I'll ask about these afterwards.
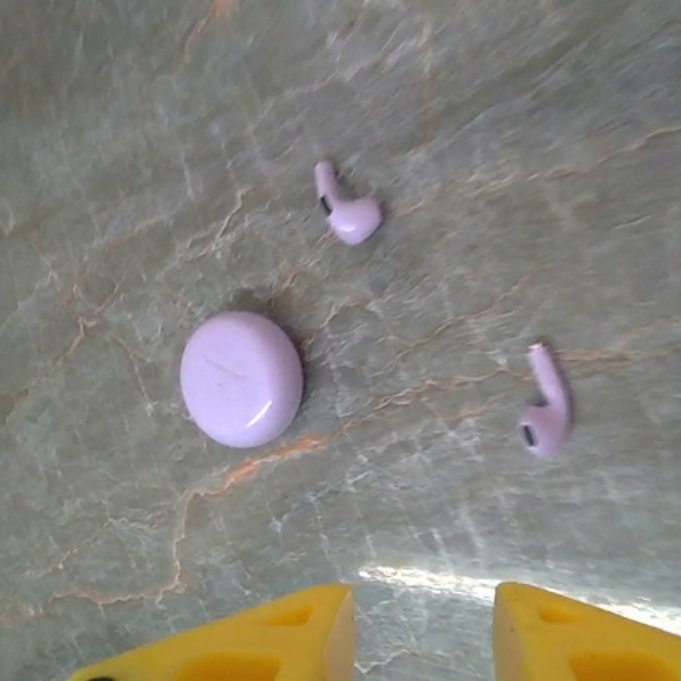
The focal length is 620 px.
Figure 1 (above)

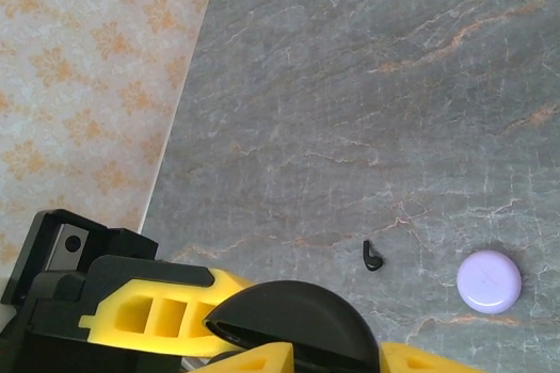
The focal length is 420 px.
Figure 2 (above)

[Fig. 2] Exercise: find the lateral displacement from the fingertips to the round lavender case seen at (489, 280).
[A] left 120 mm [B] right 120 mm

[B]

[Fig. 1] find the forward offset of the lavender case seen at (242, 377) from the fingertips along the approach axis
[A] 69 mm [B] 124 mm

[B]

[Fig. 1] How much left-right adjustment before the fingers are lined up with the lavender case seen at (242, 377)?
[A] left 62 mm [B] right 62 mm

[A]

